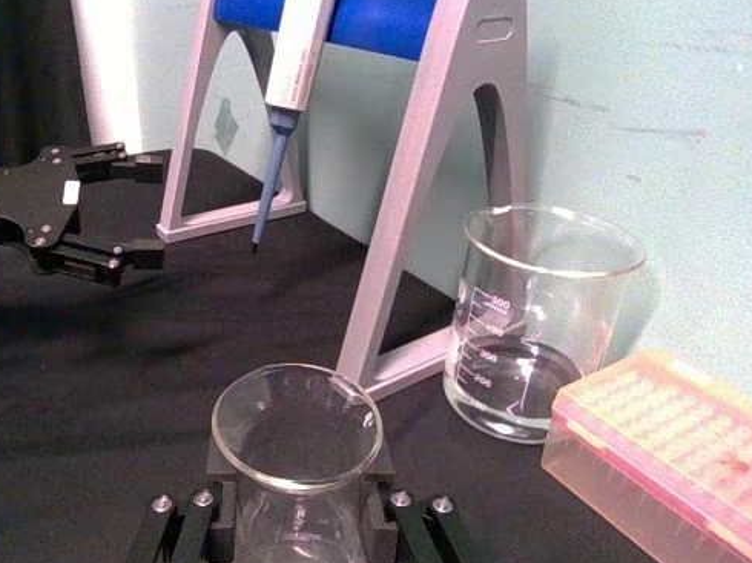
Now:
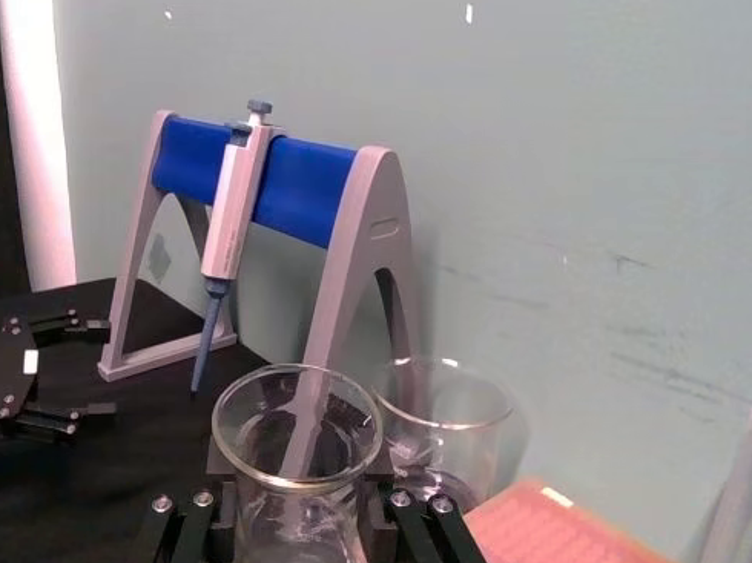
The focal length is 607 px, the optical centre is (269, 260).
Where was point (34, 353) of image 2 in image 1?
[75, 184]
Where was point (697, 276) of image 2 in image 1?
out of view
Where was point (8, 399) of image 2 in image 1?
[45, 229]
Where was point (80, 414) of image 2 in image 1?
[124, 250]
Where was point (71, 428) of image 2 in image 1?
[113, 263]
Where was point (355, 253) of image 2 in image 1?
[453, 62]
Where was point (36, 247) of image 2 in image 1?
[99, 121]
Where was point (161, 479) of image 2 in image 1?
[219, 337]
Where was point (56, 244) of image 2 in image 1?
[120, 118]
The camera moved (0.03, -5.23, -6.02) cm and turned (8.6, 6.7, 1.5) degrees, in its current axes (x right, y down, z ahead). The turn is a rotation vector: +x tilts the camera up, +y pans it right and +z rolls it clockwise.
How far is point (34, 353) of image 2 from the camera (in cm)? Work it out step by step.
Same point in image 1: (75, 184)
Lens distortion: small
Corrected for the turn = (75, 184) rotated by (-8.6, -6.7, -1.5) degrees = (-6, 280)
Shift in y = 280 - 353 = -73 px
Pixels from centre = 280 - 260 = 20 px
Depth = (focal length * move down - pixels from centre * move ahead) / shift = (607 * (-5.23) - 20 * (-6.02)) / (-73) = (-3174.61 - (-120.4)) / (-73) = -3054.21 / (-73) = 41.8 cm
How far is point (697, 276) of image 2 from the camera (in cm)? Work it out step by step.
Same point in image 1: out of view, so can't triangulate
Depth ~ 33.1 cm
